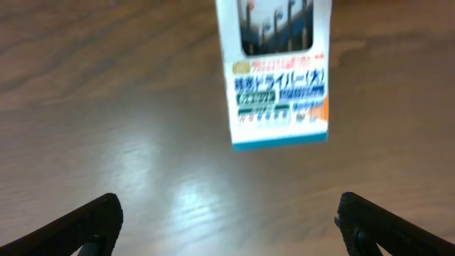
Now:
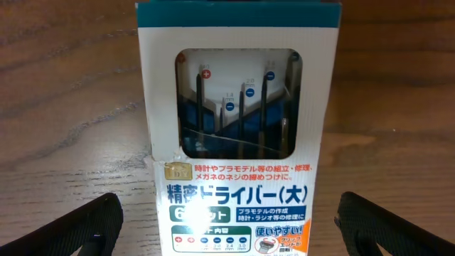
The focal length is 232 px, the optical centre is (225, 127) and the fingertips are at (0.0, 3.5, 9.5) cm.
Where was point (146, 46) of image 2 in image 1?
out of view
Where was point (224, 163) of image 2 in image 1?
[269, 58]
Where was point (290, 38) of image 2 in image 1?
out of view
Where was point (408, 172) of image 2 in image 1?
[392, 65]
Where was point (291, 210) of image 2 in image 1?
[314, 89]
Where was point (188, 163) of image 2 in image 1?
[246, 62]
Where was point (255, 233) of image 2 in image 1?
[292, 109]
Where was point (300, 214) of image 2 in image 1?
[320, 91]
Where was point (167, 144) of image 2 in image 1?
[233, 49]
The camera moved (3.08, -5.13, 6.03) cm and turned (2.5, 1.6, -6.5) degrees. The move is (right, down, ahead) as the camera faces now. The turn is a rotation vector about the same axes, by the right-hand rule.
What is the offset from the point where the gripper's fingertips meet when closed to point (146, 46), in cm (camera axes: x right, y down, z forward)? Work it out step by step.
In image 1: out of view, so can't triangulate
Depth ≈ 8.6 cm
Right of the camera = (x - centre x) × depth / focal length = (146 - 225) × 8.6 / 232 = -2.9 cm
Down from the camera = (y - centre y) × depth / focal length = (46 - 127) × 8.6 / 232 = -3.0 cm
Offset = (right, down, depth) - fingertips = (-2.9, -3.0, 8.6) - (0.0, 3.5, 9.5) = (-2.9, -6.5, -0.9) cm
Between the fingers? no
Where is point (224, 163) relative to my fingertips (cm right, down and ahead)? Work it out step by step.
In image 1: (269, 58)
Lens distortion: small
Without the rotation = (269, 58) rotated by (-2.5, -1.6, 6.5) degrees = (269, 74)
Parallax in y = 74 - 163 = -89 px
Pixels from centre = 74 - 127 = -53 px
Depth = (focal length × move down - pixels from centre × move ahead) / parallax = (232 × (-5.13) - (-53) × 6.03) / (-89) = (-1190.16 - (-319.59)) / (-89) = -870.57 / (-89) = 9.8 cm
Right of the camera = (x - centre x) × depth / focal length = (224 - 225) × 9.8 / 232 = 0.0 cm
Down from the camera = (y - centre y) × depth / focal length = (163 - 127) × 9.8 / 232 = 1.5 cm
Offset = (right, down, depth) - fingertips = (0.0, 1.5, 9.8) - (0.0, 3.5, 9.5) = (0.0, -2.0, 0.3) cm
Between the fingers? maybe
